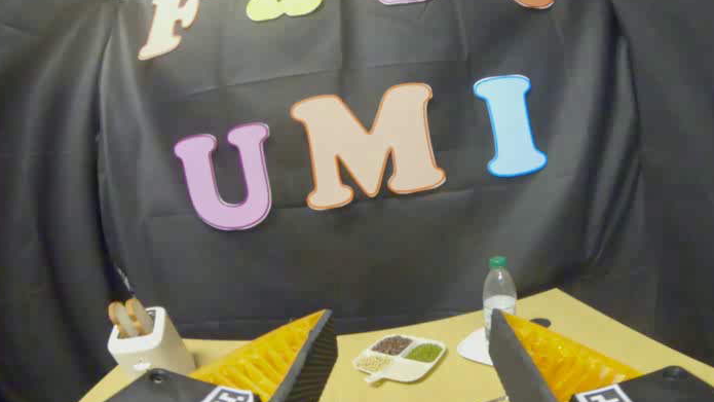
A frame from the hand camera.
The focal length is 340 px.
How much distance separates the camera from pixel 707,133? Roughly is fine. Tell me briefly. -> I'd estimate 0.48m.
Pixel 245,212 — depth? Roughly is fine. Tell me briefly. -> 0.88m, roughly.
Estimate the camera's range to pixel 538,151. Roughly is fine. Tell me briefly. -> About 0.82m.
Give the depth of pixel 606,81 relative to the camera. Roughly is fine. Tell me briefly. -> 0.71m or so.
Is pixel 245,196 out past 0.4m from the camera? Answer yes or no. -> yes
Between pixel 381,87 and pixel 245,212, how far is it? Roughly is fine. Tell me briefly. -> Just about 0.52m.
